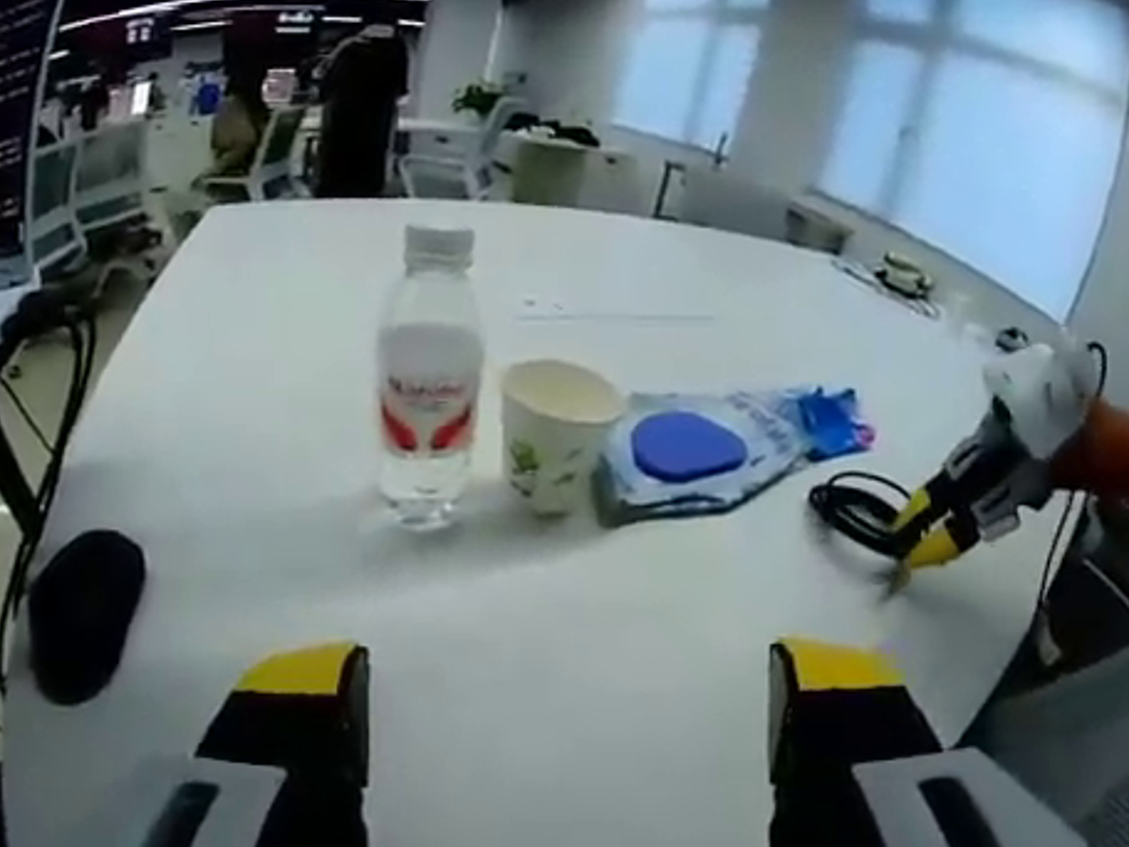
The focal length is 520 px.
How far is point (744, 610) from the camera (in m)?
0.289
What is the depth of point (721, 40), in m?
2.924
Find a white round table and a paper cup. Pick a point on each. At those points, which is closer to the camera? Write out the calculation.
White round table: pixel (580, 749), depth ≈ 20.3 cm
Paper cup: pixel (558, 432), depth ≈ 28.7 cm
Depths: 20.3 < 28.7
Closer to the camera: white round table
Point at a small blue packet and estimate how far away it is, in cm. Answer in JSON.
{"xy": [833, 419], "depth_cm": 50.1}
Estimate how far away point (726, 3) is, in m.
2.788
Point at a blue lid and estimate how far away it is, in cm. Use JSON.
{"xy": [692, 451], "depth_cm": 40.1}
